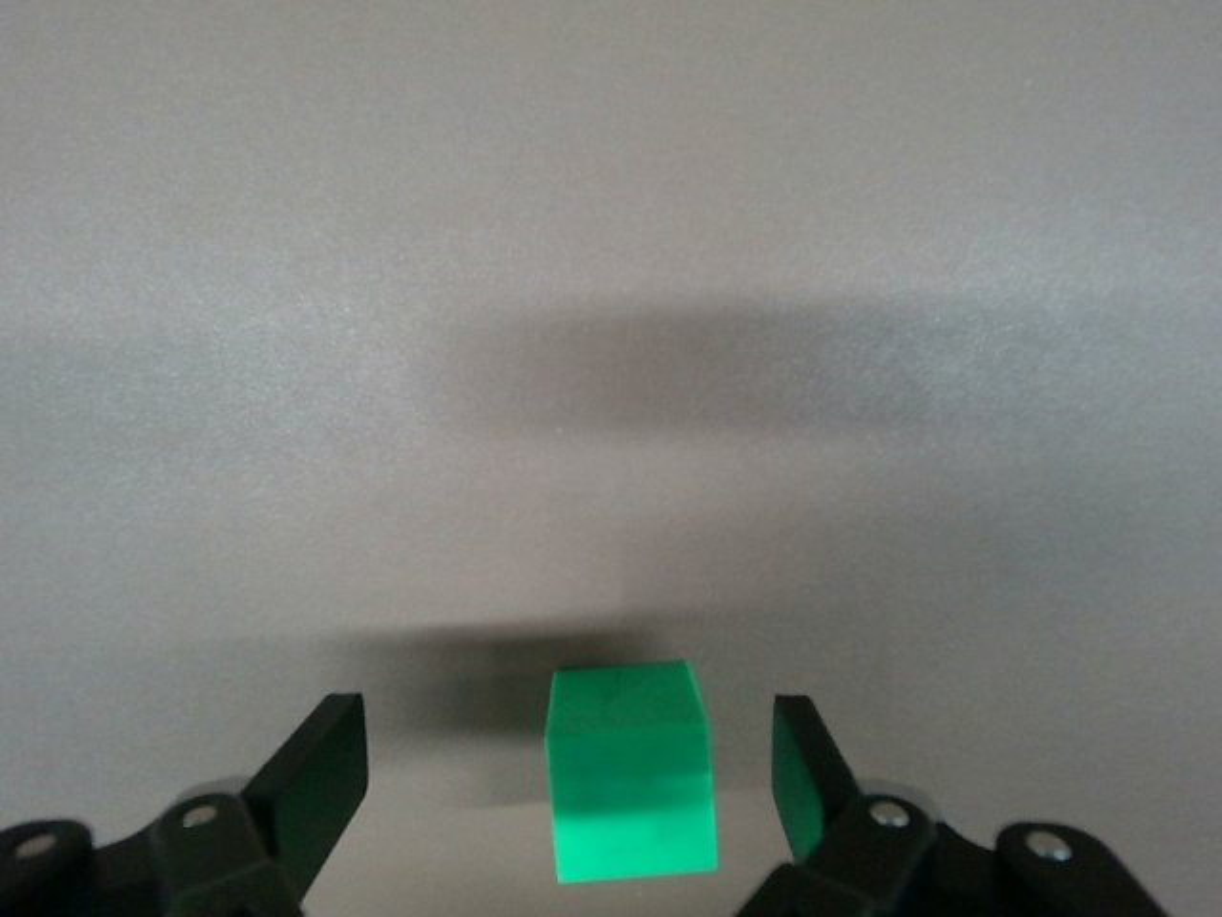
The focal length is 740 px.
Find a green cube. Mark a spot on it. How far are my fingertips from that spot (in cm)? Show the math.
Where the fingertips would meet: pixel (570, 746), depth ≈ 16.4 cm
Green cube: pixel (631, 763), depth ≈ 15.6 cm
Ahead = object depth - fingertip depth = 15.6 - 16.4 = -0.8 cm
Right of the fingertips ≈ 1.3 cm
Down from the fingertips ≈ 0.0 cm
Total distance = √(ahead² + right² + down²) = √((-0.8)² + 1.3² + 0.0²) = 1.5 cm
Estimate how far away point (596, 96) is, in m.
0.17
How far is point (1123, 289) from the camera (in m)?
0.18
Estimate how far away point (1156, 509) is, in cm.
19.2
